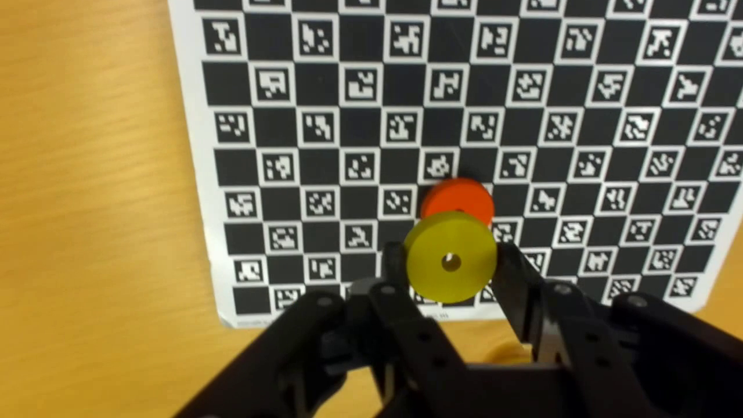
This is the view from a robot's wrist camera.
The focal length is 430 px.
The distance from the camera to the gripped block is 0.16 m.
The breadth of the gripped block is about 0.04 m.
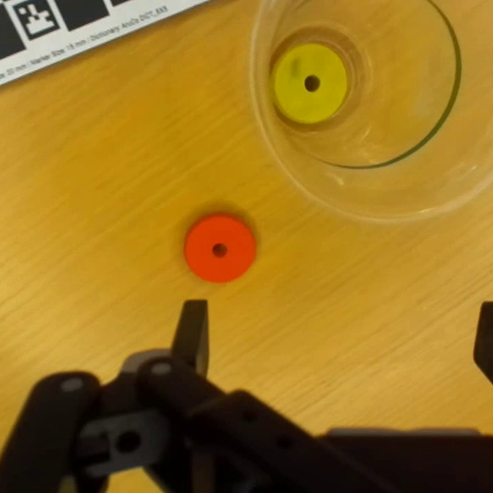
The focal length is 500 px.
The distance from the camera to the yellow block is 0.24 m.
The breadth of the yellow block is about 0.04 m.
